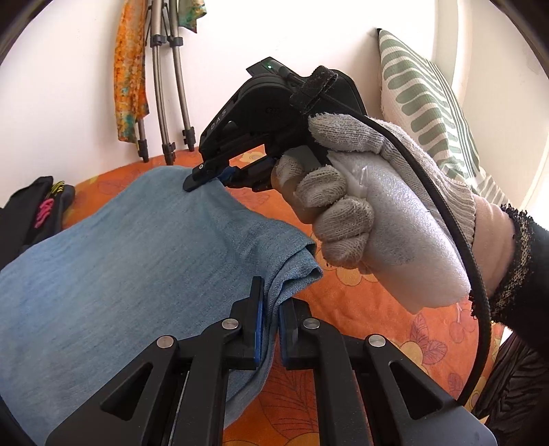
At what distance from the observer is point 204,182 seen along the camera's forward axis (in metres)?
0.196

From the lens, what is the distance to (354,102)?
11.1 cm

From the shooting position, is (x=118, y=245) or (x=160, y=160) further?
(x=160, y=160)

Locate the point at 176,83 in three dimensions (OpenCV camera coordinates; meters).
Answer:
(-0.195, -0.295, 0.329)

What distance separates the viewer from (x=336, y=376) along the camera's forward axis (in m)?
0.048

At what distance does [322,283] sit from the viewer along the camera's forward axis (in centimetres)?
22.4

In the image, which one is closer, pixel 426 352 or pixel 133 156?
pixel 426 352

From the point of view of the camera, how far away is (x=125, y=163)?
38.3 centimetres

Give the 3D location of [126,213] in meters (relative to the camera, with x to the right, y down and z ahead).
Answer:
(-0.162, -0.015, 0.197)

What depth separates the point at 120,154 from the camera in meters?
0.364

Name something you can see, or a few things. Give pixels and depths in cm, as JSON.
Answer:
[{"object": "striped pillow", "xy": [429, 103], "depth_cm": 34.8}, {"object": "orange scarf", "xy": [129, 75], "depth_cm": 24.2}, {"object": "orange flowered bedspread", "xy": [360, 309], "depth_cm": 19.8}]

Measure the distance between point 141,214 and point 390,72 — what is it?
65.0 centimetres

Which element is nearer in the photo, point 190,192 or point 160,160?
point 190,192

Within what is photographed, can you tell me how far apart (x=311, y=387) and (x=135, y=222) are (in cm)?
23.3

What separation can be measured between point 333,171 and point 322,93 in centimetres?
4.9

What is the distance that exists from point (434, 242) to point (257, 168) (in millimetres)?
176

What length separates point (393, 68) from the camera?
14.85 inches

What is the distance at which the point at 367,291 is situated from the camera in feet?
0.705
